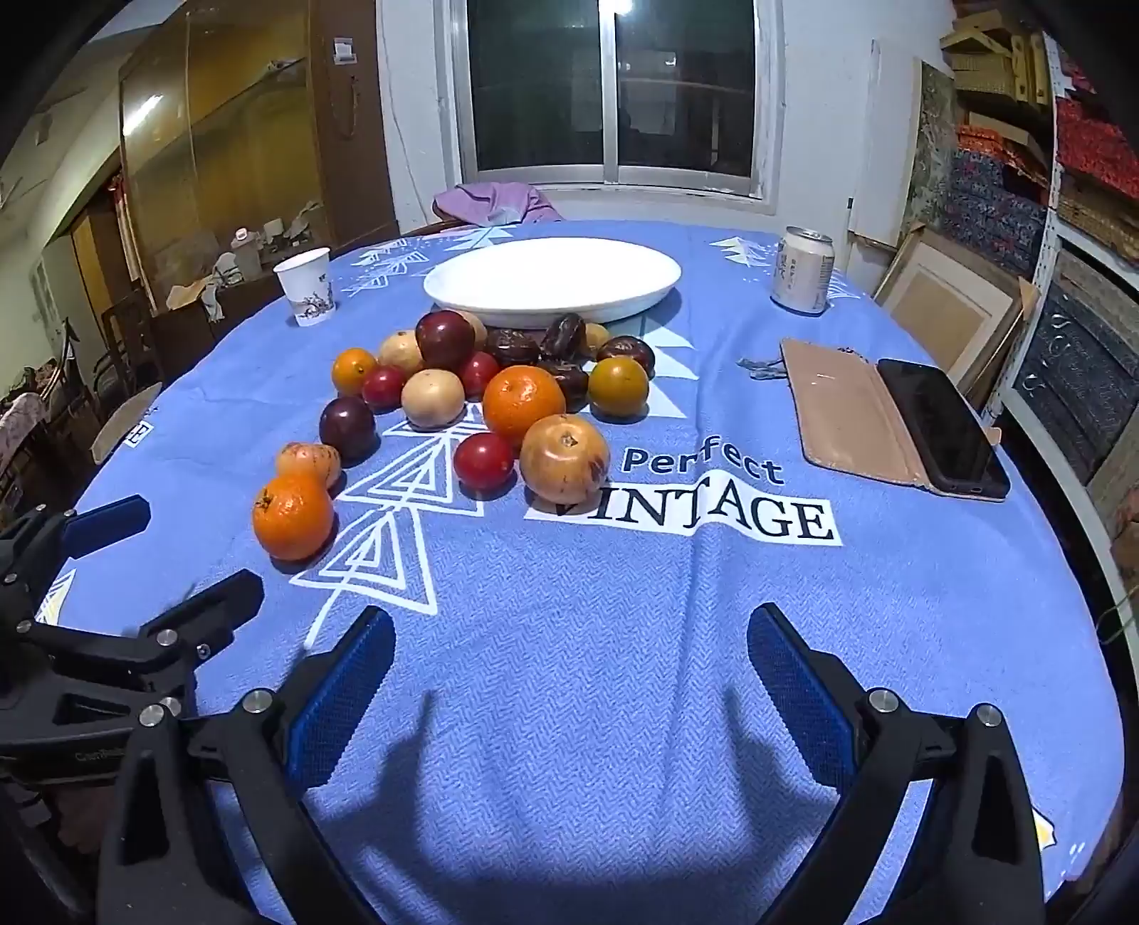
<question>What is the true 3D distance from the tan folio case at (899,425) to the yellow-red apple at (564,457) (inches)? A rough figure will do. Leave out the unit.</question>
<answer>10</answer>
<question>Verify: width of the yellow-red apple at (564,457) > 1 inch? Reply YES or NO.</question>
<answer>YES</answer>
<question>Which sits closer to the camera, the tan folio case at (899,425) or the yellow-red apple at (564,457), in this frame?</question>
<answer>yellow-red apple</answer>
